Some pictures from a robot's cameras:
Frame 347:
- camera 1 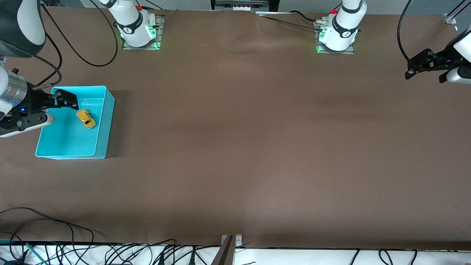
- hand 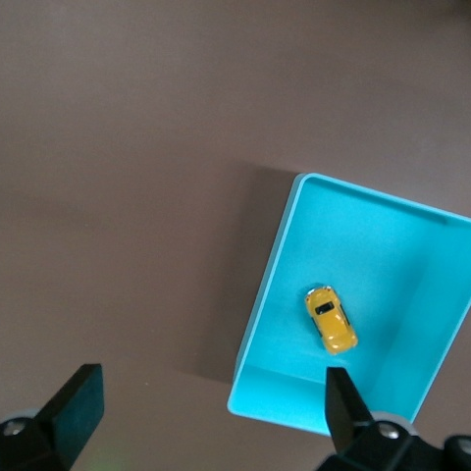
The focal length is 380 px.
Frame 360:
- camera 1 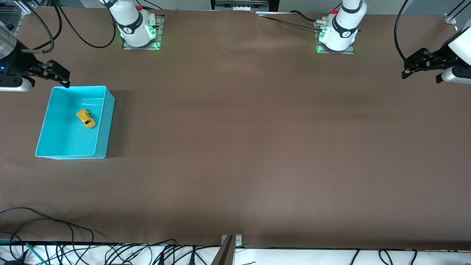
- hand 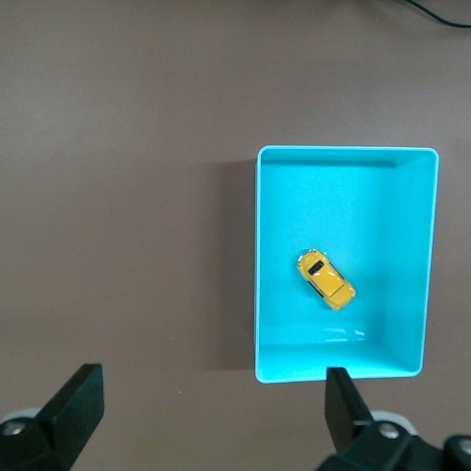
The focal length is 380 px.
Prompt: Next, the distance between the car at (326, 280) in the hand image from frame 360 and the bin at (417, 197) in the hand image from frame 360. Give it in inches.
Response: 7.0

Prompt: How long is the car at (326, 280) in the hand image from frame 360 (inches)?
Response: 4.0

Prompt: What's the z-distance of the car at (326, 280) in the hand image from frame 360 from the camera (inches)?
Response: 22.8

